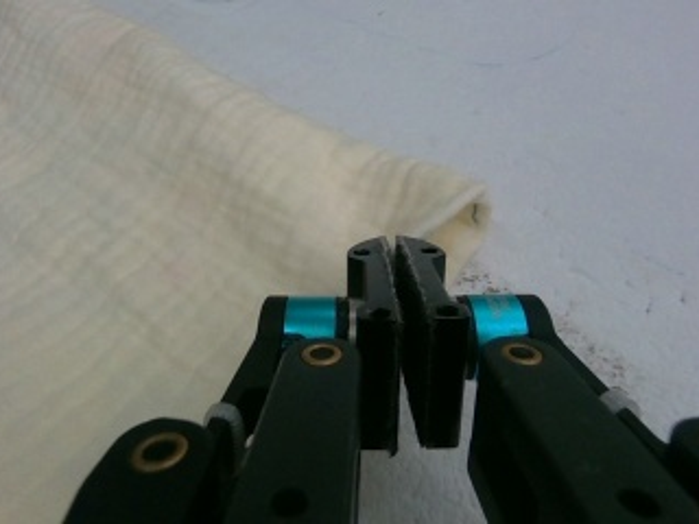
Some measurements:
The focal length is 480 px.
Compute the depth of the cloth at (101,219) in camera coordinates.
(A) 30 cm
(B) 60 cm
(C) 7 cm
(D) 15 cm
D
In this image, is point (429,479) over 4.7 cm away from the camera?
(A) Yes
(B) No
A
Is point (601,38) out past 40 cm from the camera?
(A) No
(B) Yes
A
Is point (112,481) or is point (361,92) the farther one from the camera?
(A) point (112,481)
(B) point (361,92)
B
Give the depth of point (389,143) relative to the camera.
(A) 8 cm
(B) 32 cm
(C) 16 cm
C
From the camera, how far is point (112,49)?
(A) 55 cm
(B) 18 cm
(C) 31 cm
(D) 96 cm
B
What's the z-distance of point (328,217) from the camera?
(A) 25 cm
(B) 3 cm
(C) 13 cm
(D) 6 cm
C
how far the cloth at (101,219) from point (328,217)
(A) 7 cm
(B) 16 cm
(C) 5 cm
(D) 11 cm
A
